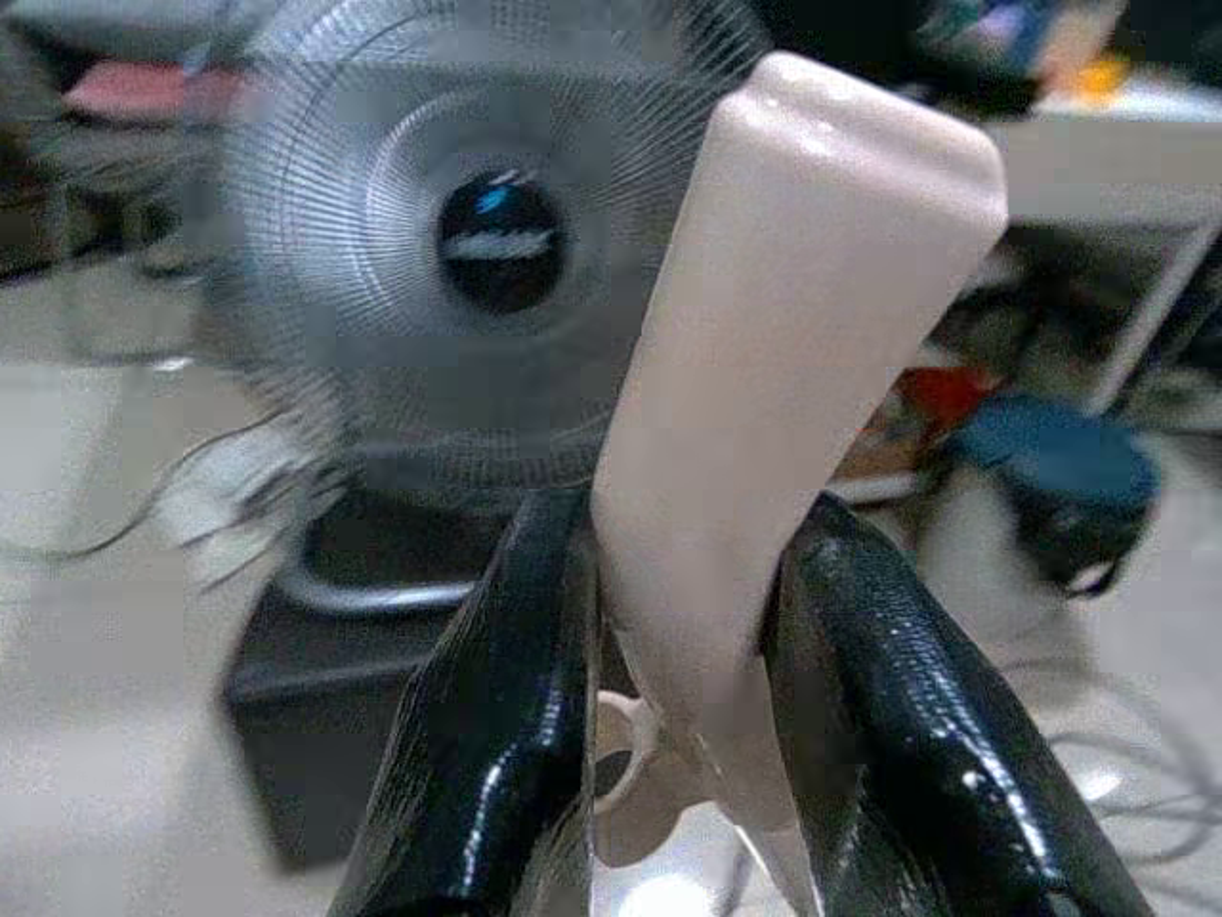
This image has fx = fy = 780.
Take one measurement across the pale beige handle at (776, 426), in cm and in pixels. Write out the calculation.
Physical size ≈ 6.8 cm
Endpoints: (685, 729), (878, 93)
Apparent size = √((878 - 685)² + (729 - 93)²) = 665 px
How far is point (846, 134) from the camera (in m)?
0.062
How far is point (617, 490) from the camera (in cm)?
8.0
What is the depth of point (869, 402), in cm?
6.8
